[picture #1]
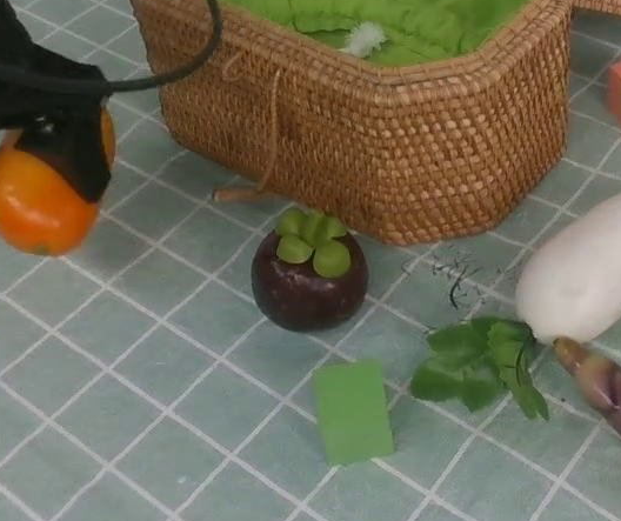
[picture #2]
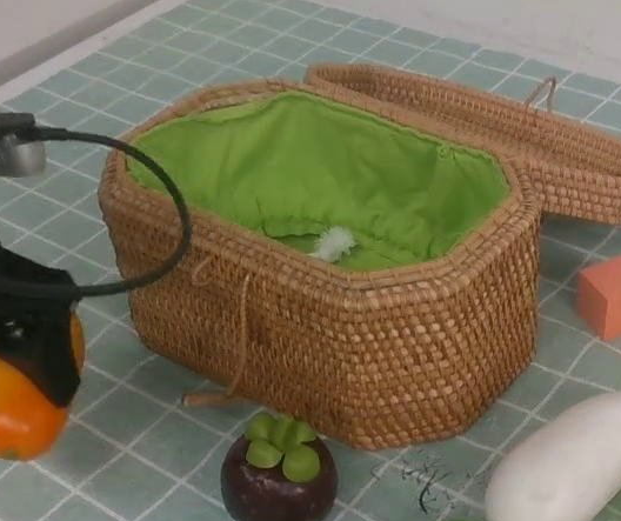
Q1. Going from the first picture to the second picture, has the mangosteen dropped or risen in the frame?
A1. dropped

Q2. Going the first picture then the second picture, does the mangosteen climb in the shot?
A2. no

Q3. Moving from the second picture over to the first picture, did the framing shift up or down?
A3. down

